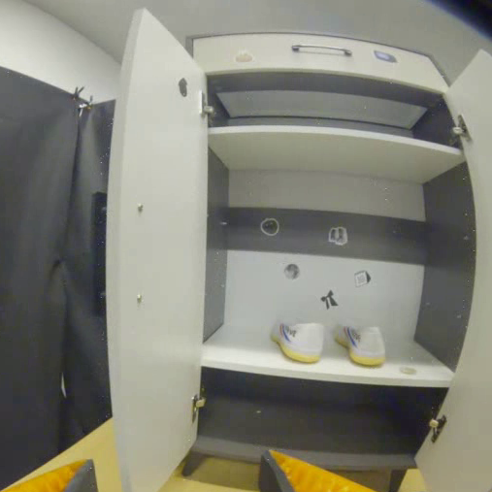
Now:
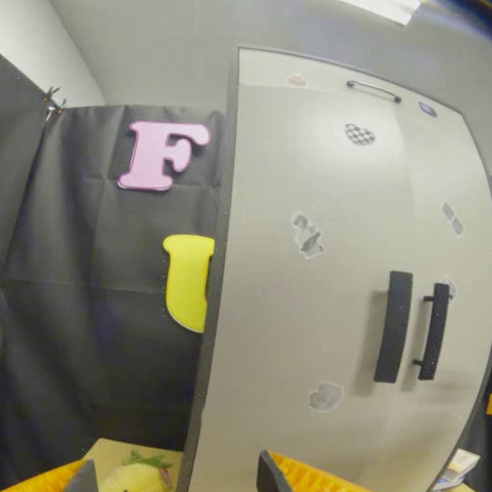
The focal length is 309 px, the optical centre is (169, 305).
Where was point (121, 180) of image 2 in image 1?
hidden
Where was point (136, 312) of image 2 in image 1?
hidden
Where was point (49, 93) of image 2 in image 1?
[76, 93]
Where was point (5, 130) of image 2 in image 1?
[43, 131]
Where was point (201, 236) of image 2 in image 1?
hidden
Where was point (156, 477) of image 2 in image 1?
hidden
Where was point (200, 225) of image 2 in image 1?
hidden
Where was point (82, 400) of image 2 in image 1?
hidden
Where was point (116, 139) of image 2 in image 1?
hidden
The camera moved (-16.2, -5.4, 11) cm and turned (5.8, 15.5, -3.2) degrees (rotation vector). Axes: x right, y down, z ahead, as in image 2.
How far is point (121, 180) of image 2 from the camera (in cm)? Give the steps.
In image 1: hidden, so can't triangulate
Depth ~ 101.8 cm
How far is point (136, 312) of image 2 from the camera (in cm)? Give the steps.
In image 1: hidden, so can't triangulate
Depth ~ 100.4 cm
